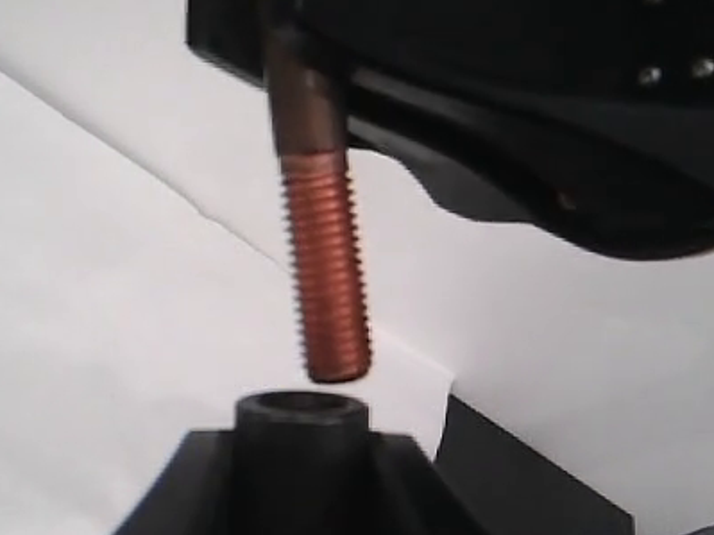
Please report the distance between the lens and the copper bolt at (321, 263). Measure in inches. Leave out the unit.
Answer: 4.1
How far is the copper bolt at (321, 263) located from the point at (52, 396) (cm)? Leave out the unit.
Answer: 43.9
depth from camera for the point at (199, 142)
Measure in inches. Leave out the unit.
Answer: 28.8
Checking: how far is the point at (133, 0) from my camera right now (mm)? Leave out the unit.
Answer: 699
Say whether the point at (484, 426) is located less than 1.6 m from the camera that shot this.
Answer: Yes.
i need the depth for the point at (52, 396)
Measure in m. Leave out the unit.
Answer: 0.501
